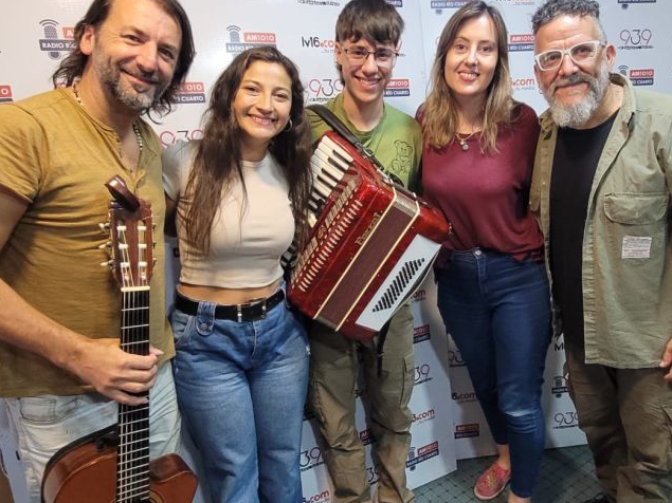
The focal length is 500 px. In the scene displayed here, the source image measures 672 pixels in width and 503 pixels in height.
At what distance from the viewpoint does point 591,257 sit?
1483mm

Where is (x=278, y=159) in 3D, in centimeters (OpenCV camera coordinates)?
(-18, -29, 156)

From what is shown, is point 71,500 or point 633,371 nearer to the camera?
point 71,500

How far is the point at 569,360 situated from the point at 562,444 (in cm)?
105

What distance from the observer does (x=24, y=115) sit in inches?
43.4

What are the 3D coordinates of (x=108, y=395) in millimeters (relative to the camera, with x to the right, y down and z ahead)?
(-528, 336, 1179)

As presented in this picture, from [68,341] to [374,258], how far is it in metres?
0.81

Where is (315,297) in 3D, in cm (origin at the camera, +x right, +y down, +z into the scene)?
(-6, 14, 153)

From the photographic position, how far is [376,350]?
70.3 inches

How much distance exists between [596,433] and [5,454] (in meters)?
2.02

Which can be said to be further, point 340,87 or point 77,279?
point 340,87

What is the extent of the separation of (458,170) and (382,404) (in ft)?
3.07

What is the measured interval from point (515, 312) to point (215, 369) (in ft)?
3.38

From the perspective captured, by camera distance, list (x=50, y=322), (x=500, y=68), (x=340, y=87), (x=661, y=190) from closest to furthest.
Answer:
(x=50, y=322) < (x=661, y=190) < (x=500, y=68) < (x=340, y=87)

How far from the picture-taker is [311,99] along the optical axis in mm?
2047

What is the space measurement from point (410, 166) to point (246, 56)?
0.68 metres

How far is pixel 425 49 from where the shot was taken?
2.38m

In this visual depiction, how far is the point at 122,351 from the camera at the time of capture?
117 centimetres

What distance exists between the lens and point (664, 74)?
8.27ft

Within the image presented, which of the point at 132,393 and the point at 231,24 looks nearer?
the point at 132,393

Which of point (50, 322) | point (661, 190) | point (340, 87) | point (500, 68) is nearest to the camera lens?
point (50, 322)

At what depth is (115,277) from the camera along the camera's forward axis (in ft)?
3.86

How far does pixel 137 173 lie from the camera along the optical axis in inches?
50.3
